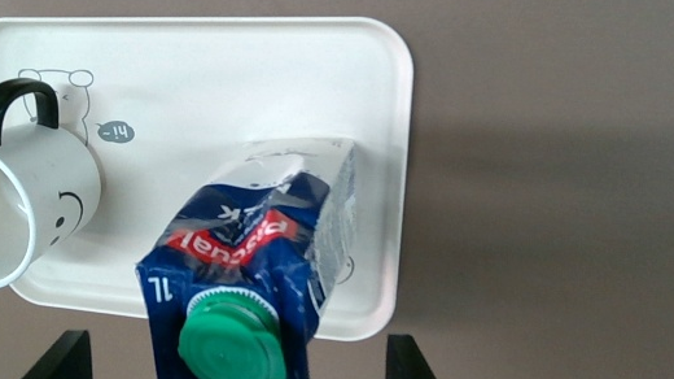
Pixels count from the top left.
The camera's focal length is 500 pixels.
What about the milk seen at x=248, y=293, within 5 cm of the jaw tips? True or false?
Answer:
True.
